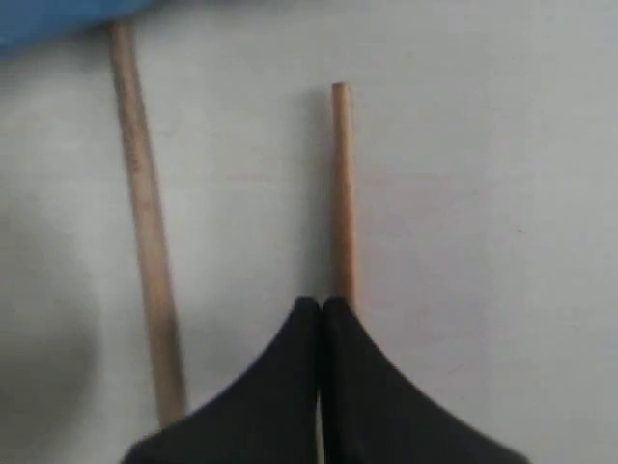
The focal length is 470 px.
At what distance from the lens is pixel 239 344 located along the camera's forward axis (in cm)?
13.3

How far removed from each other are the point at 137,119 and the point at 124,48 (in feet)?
0.060

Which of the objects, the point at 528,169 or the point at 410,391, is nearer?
the point at 410,391

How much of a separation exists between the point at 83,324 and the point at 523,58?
0.145m

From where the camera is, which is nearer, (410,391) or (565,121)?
(410,391)

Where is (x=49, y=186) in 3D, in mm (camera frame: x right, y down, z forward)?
(-68, -7, 126)

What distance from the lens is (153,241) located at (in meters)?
0.129

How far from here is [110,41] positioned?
0.126 meters

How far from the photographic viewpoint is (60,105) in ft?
0.410

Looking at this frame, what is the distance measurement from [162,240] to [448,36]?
0.099m

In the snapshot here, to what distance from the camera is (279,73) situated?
0.132 meters

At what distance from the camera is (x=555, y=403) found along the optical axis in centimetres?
14.5

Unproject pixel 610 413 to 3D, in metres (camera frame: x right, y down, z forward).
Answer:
(0.093, 0.062, 0.147)

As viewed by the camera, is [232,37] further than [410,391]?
Yes

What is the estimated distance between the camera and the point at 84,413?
12.9cm

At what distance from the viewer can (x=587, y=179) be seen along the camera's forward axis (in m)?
0.145

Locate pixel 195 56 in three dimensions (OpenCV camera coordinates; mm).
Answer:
(-30, -42, 129)

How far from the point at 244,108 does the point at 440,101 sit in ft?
0.185

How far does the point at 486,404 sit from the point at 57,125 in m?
0.143

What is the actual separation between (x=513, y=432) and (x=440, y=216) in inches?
2.69

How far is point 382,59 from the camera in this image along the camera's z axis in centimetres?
13.6
